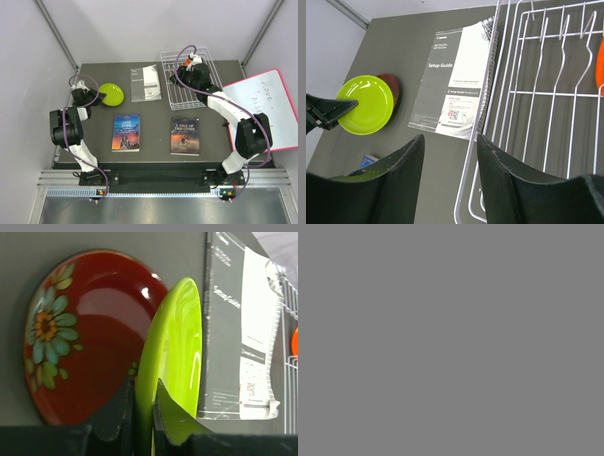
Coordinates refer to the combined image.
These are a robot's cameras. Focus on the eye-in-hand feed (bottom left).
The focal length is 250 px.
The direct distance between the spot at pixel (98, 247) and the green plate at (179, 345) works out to 10.4cm.
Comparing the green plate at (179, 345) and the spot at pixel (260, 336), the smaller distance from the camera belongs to the green plate at (179, 345).
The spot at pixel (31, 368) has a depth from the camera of 14.2cm.
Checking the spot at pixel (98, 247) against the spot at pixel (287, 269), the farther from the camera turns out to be the spot at pixel (287, 269).
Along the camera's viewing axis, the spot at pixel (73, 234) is 18.9cm out.
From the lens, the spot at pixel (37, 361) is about 14.7cm away.
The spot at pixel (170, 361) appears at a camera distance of 19.1cm.
